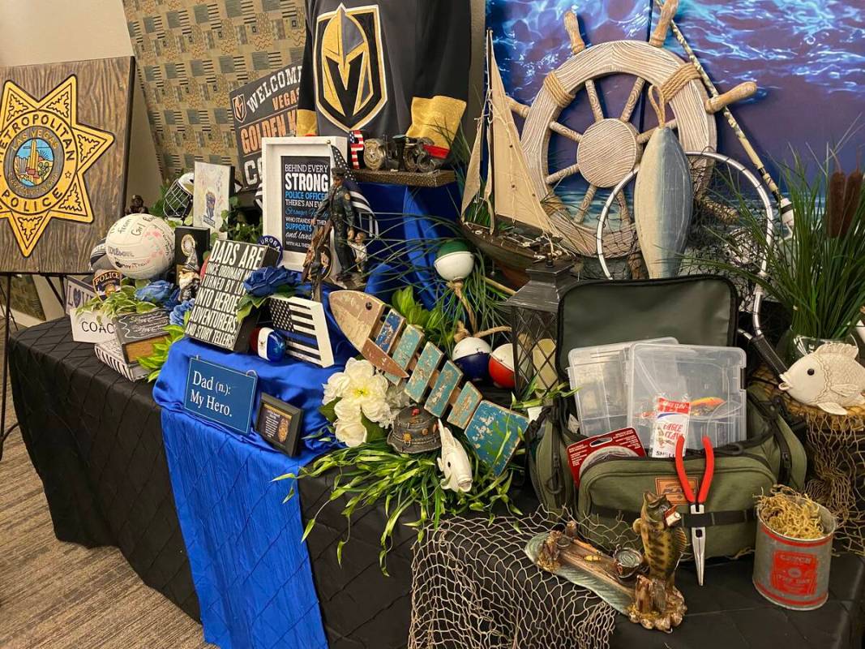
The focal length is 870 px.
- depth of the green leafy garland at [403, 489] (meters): 1.7
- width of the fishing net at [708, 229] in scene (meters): 0.4
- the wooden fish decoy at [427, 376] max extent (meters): 0.5
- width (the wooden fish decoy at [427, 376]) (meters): 0.1
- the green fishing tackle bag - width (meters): 0.5
